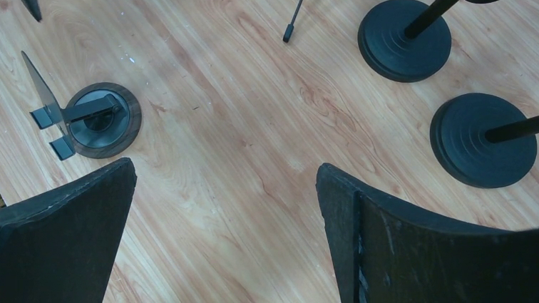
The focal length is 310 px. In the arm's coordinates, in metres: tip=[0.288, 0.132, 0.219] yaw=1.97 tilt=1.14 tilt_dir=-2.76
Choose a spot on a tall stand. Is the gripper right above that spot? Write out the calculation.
Tall stand: at (484, 142)
Spot straight below the gripper: (226, 193)
Gap right in the picture ≈ 0.289 m
Gap up in the picture ≈ 0.055 m
Picture right, in the arm's axes = (cos(yaw), sin(yaw)) = (cos(1.97), sin(1.97)) = (-0.389, 0.921)
Picture up, in the arm's axes = (-sin(yaw), cos(yaw)) = (-0.921, -0.389)
Move = gap right · picture right + gap up · picture up = 0.289 · (-0.389, 0.921) + 0.055 · (-0.921, -0.389) = (-0.163, 0.245) m
Target = tip + move = (0.288, 0.132) + (-0.163, 0.245) = (0.125, 0.377) m
Length of the move = √((-0.163)² + 0.245²) = 0.294 m
Lined up (within 0.02 m)? 0.294 ≥ 0.02, so no
